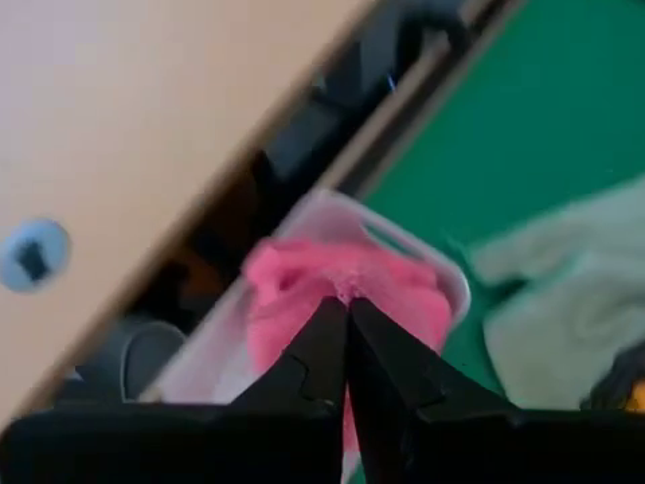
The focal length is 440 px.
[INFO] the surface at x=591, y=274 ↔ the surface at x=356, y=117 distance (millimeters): 258
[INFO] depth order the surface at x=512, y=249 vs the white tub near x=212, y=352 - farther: surface at x=512, y=249
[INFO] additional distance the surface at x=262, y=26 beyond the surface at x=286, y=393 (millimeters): 442
